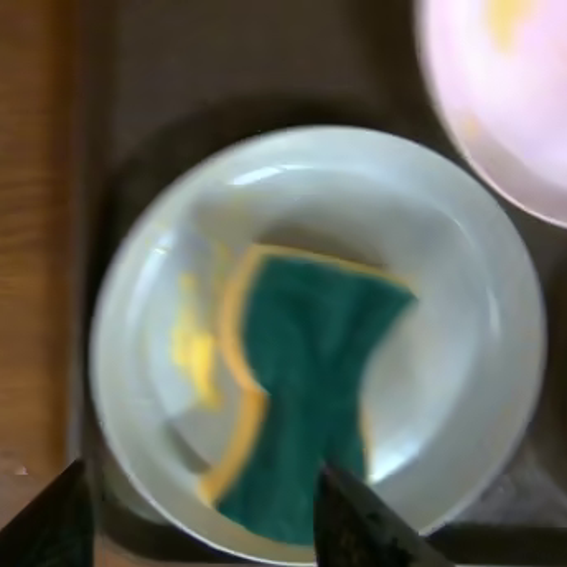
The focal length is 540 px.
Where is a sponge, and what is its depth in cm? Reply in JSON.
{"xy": [312, 307], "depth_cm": 20.1}
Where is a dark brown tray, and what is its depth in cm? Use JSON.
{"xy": [205, 71], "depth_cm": 21.9}
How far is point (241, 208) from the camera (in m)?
0.229
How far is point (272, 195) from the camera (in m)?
0.229
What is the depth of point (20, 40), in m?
0.214
